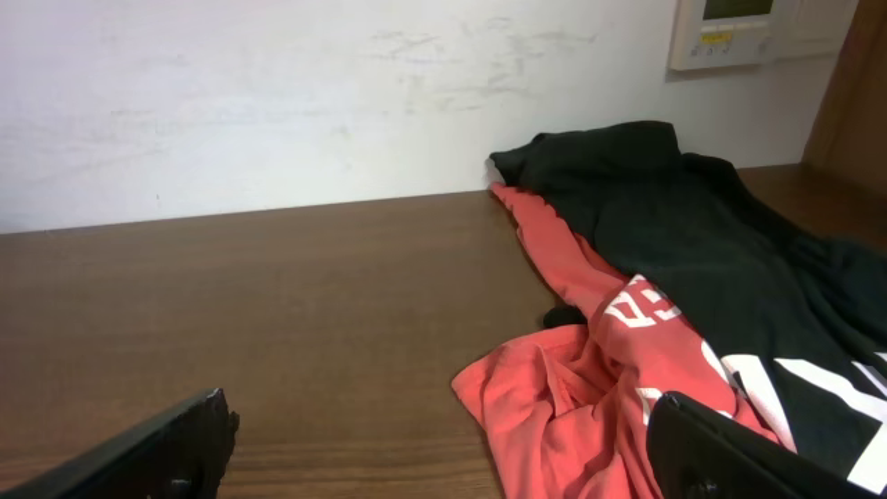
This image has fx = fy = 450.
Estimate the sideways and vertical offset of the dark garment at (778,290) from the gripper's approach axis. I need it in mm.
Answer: Go 238 millimetres right and 87 millimetres down.
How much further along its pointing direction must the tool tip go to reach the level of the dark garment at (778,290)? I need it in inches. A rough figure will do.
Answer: The dark garment at (778,290) is 8 inches ahead.
